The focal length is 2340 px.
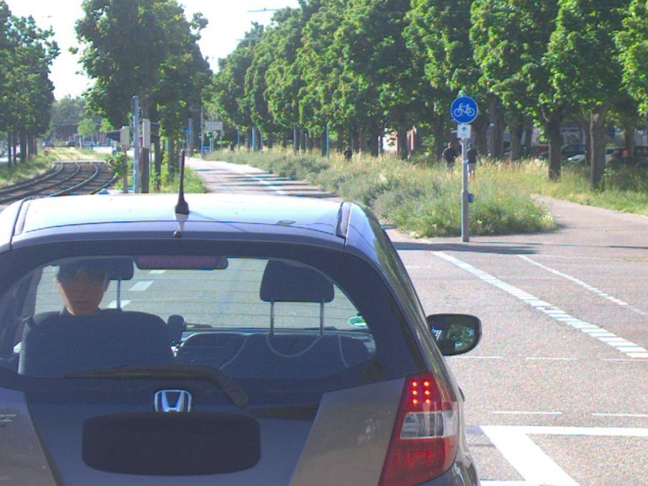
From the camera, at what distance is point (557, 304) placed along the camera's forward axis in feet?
100

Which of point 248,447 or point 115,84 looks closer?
point 248,447

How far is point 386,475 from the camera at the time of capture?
5.94 metres

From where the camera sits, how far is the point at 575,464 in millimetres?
13418

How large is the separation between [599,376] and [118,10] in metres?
38.2

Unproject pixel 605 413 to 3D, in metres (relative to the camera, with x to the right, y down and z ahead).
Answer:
(2.02, 1.21, 16.77)

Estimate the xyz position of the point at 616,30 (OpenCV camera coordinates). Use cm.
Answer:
(817, -589, 6535)

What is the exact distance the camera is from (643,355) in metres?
22.3

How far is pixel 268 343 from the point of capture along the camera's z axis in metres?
6.42

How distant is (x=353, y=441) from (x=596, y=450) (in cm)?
843

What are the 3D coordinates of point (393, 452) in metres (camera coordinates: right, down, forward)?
(0.18, 0.53, 5.98)

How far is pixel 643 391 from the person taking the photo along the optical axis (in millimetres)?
18601

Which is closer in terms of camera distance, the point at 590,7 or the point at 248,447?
the point at 248,447

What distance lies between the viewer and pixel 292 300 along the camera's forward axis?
7464 mm

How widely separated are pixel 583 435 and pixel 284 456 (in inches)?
367

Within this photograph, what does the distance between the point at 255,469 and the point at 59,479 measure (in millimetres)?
496

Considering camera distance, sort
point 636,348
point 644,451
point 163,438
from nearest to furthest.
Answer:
1. point 163,438
2. point 644,451
3. point 636,348

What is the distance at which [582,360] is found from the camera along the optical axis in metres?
21.4

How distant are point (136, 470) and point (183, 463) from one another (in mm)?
134

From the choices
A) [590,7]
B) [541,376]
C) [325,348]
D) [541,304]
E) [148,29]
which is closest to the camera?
[325,348]

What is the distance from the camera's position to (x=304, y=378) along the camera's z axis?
7371 mm

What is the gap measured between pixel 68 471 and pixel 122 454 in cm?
15

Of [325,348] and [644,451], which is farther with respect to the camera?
[644,451]
